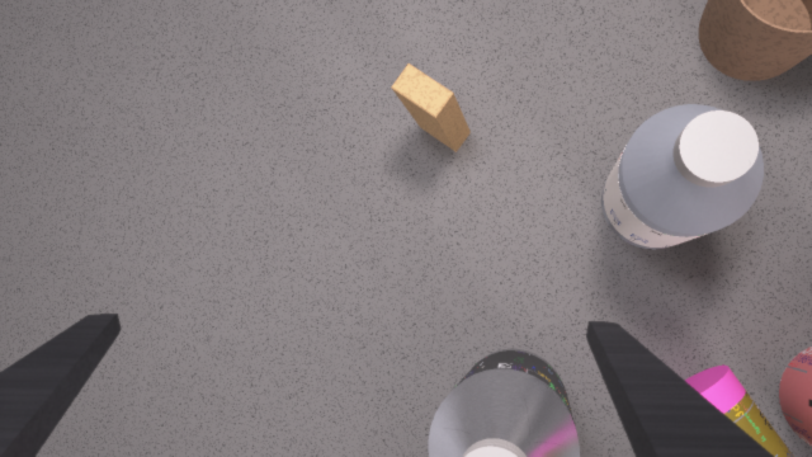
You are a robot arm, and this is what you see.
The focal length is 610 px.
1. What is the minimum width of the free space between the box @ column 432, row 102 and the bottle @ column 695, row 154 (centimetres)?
About 10 centimeters.
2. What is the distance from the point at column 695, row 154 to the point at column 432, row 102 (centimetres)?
About 15 centimeters.
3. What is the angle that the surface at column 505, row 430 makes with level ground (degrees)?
About 60°.
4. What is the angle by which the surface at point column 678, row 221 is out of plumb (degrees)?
About 32°.
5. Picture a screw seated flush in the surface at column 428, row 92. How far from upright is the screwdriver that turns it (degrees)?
About 0°.
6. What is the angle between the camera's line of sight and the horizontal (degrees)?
About 76°.
